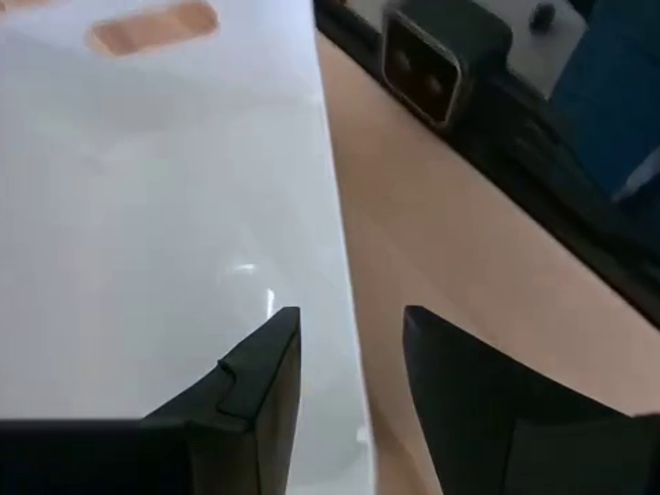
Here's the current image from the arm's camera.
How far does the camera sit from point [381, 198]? 21 cm
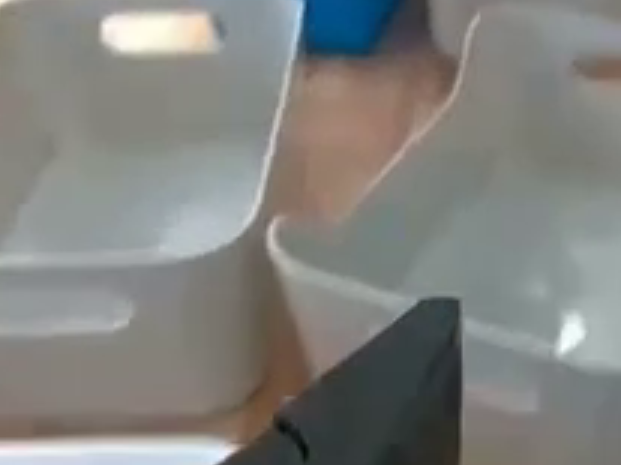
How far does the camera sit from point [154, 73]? 50 cm
